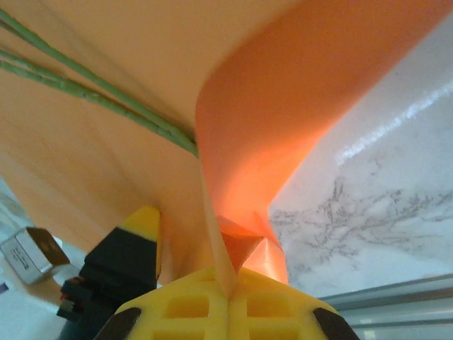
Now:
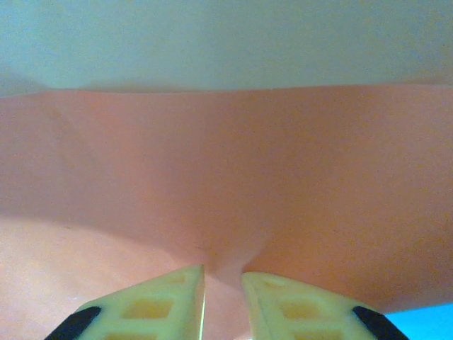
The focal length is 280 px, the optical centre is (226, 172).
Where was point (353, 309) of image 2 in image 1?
on the gripper
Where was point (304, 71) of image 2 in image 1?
out of view
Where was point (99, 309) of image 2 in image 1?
on the gripper
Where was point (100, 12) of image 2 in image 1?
out of view
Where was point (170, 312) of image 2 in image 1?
on the gripper
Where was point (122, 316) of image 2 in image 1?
on the gripper
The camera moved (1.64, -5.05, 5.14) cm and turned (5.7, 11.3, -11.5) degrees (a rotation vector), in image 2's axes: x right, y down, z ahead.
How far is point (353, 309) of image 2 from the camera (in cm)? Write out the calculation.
Same point in image 1: it moves with the camera, so can't triangulate
Depth by eye ≈ 6.3 cm
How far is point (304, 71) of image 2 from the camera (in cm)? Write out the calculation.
Same point in image 1: out of view, so can't triangulate
Depth by eye ≈ 5.0 cm
